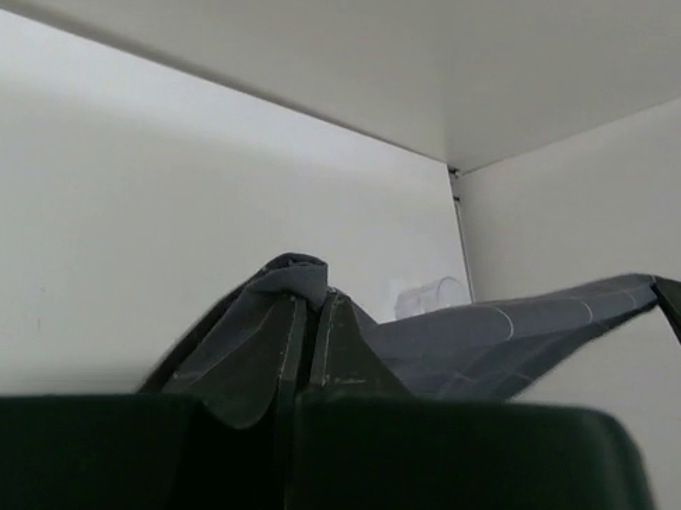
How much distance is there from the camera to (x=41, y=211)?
0.511 meters

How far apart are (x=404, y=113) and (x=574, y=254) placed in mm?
393

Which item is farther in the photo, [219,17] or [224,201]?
[224,201]

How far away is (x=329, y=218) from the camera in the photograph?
0.796 m

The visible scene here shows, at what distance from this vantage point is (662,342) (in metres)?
0.847

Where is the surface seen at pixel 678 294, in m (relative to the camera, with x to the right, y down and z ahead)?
(0.272, 0.032, 0.440)

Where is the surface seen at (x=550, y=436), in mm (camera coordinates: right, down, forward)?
(13, 11, 33)

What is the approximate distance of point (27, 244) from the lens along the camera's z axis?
0.495m

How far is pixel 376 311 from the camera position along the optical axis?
81.9 centimetres

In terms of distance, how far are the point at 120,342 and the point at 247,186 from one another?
25.9 cm

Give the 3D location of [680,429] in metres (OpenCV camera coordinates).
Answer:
(0.506, 0.260, 0.818)

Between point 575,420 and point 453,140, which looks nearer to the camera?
point 575,420

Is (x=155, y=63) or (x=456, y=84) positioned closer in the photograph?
(x=155, y=63)

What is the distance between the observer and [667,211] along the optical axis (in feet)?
2.796

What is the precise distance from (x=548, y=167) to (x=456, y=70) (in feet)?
1.208

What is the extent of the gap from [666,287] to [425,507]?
48.6 cm

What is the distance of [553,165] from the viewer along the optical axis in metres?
0.993

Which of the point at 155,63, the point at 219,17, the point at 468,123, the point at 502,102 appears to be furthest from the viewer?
the point at 468,123

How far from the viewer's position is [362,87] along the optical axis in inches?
29.30

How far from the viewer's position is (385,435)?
0.109ft

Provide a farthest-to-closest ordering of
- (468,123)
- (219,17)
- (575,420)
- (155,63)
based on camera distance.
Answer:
(468,123)
(155,63)
(219,17)
(575,420)

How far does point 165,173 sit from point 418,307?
462 millimetres

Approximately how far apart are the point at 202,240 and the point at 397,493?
623 millimetres
